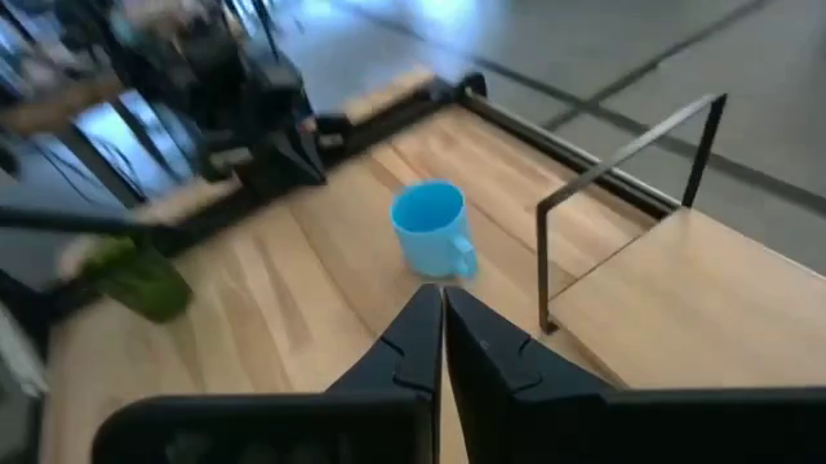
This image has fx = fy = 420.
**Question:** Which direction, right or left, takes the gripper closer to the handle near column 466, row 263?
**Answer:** right

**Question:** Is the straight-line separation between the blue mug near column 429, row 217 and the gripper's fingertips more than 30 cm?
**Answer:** yep

